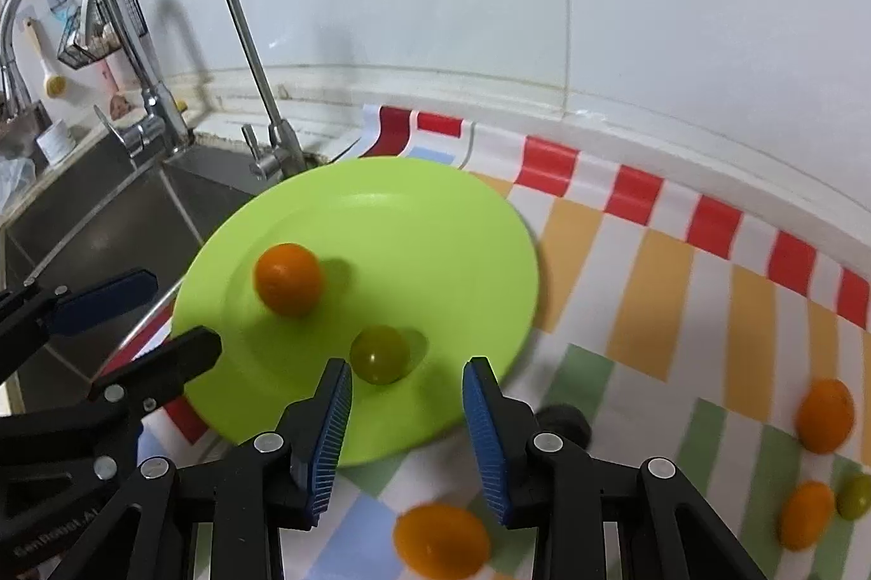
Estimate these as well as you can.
Give me the width of the small green fruit at [380, 355], please. Something like 1.1 inches.
What distance is the lime-green plate from the camera at? I'd estimate 9.4 inches.
Pick the nearer of the orange fruit at [440, 541] and the small green fruit at [380, 355]. The orange fruit sits closer.
